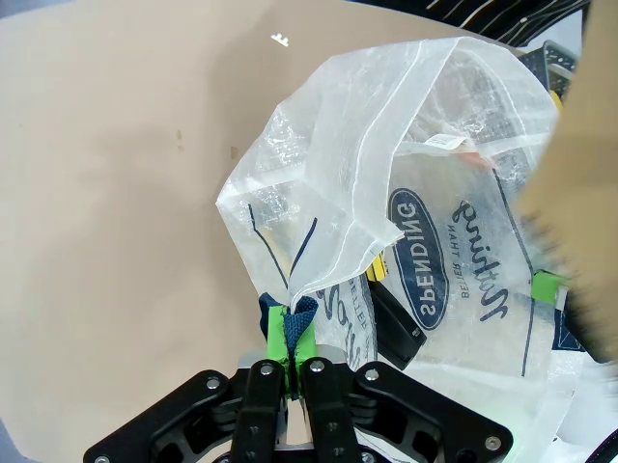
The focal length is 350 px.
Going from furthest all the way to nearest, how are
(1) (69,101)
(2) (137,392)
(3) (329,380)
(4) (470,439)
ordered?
(2) (137,392) > (1) (69,101) > (3) (329,380) > (4) (470,439)

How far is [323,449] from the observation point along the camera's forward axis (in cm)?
7.4

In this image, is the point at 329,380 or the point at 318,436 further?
the point at 329,380

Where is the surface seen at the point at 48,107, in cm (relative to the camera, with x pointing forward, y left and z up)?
(27.0, 28.3, 14.9)

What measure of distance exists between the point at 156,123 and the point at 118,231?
0.381 ft

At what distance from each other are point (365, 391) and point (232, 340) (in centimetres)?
29.9

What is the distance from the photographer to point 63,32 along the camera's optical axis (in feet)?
0.842

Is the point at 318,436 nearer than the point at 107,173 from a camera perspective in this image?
Yes

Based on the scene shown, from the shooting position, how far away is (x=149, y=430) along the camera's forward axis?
7.9cm

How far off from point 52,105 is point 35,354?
11.10 inches

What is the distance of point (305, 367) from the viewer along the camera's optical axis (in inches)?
4.31

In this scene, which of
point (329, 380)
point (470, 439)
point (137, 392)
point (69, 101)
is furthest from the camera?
point (137, 392)

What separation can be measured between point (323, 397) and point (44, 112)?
38.8 centimetres

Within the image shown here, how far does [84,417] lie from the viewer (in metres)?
0.328

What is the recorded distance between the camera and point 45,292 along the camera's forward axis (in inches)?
11.79

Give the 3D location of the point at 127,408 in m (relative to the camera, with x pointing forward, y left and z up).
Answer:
(0.345, 0.225, -0.192)

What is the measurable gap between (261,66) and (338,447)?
0.361 m

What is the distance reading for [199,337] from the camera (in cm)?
36.0

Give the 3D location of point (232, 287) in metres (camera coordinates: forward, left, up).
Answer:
(0.363, 0.090, -0.042)

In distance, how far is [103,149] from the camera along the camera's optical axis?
30.0 centimetres

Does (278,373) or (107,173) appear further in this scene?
(107,173)

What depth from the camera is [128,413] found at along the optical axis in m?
0.346

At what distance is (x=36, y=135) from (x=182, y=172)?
0.178m
